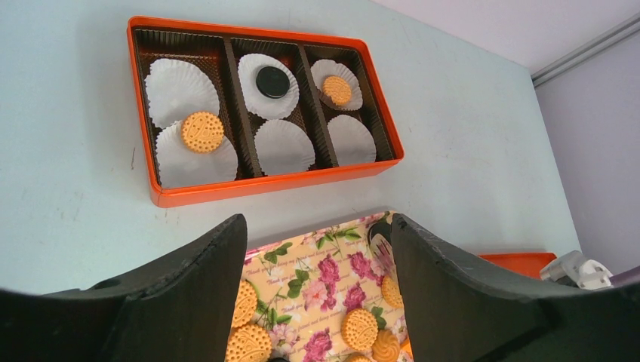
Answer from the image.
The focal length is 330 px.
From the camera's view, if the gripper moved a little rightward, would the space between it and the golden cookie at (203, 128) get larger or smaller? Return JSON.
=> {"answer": "larger"}
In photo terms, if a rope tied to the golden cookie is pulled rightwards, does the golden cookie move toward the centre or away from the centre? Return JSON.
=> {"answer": "toward the centre"}
